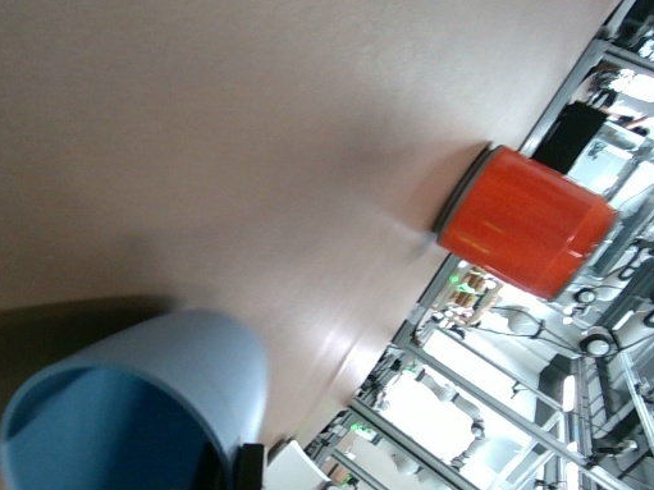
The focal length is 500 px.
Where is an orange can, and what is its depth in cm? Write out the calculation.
Location: (517, 218)
Edge pixels: (495, 274), (553, 171)
Apparent size = sqrt((553 - 495)**2 + (274 - 171)**2) = 118 px
Real size ~ 16.8 cm
Distance from the camera = focal length * real size / apparent size = 500 * 16.8 / 118 = 71.2 cm
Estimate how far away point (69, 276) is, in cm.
16.5
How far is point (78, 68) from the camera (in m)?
0.121
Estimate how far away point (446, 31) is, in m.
0.319
